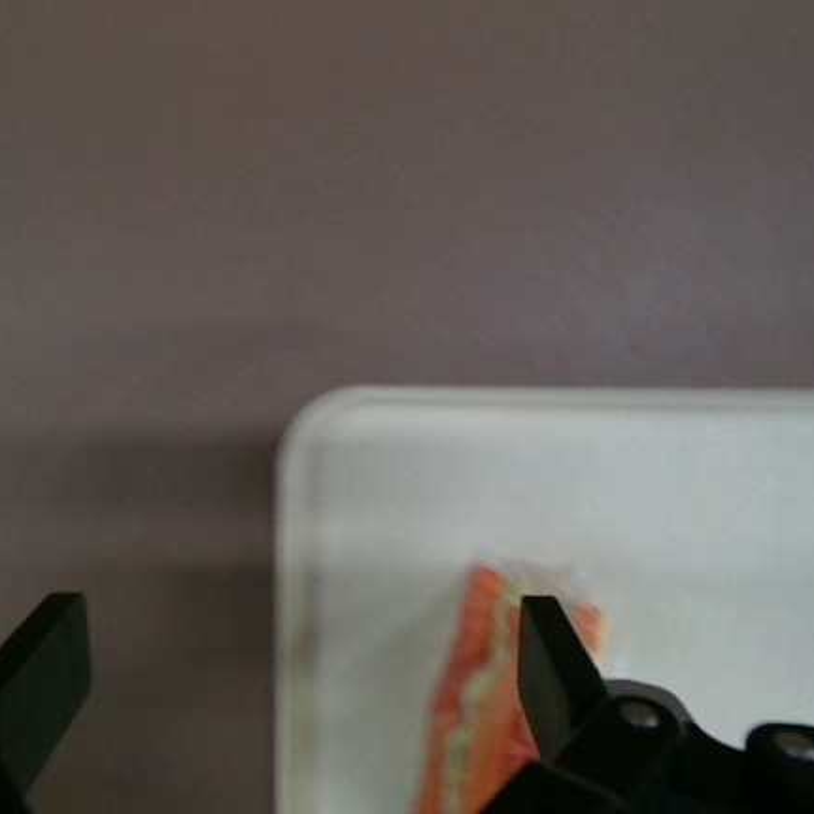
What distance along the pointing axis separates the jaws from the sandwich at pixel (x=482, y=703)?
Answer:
6.9 cm more.
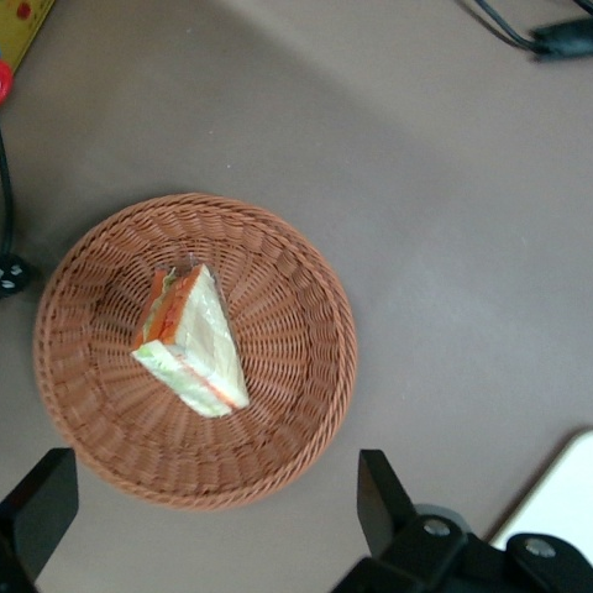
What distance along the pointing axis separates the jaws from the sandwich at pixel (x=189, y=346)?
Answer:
20.0 cm more.
